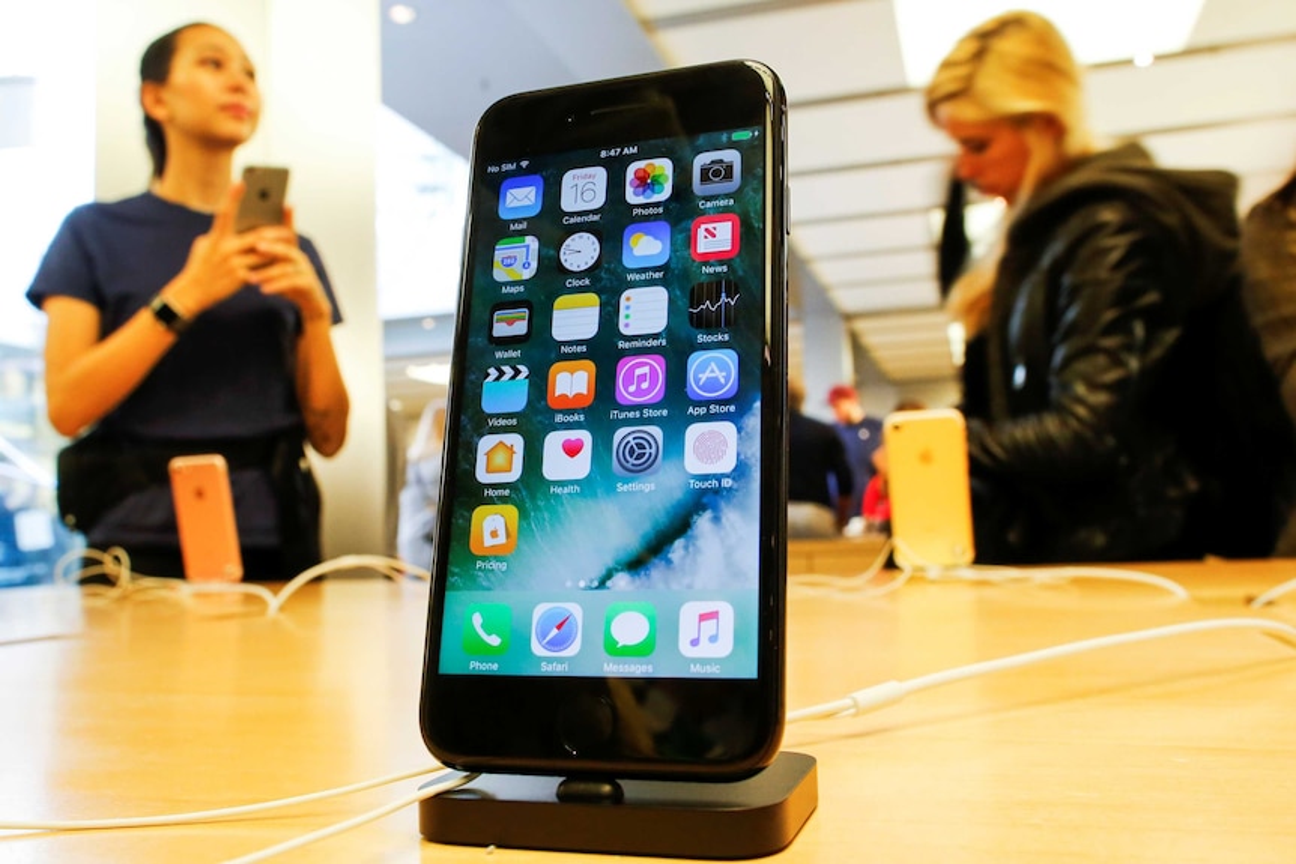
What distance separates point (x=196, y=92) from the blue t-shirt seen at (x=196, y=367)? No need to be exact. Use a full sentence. A straight line from point (x=196, y=92) to the blue t-shirt seen at (x=196, y=367) would be 0.4 m long.
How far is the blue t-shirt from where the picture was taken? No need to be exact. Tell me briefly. The depth at the blue t-shirt is 1.7 m.
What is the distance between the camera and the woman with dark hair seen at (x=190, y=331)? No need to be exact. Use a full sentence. Looking through the camera, the woman with dark hair seen at (x=190, y=331) is about 1.7 m away.
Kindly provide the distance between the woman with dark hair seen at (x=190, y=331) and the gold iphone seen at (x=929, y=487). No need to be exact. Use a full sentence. The Euclidean distance from the woman with dark hair seen at (x=190, y=331) to the gold iphone seen at (x=929, y=487) measures 1.0 m.
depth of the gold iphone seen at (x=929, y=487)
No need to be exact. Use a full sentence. Measured from the camera, the gold iphone seen at (x=929, y=487) is 1.3 m away.
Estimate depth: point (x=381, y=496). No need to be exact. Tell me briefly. The depth at point (x=381, y=496) is 2.3 m.
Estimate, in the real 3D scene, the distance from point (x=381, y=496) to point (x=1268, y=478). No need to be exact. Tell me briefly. Point (x=381, y=496) and point (x=1268, y=478) sit about 1.4 m from each other.
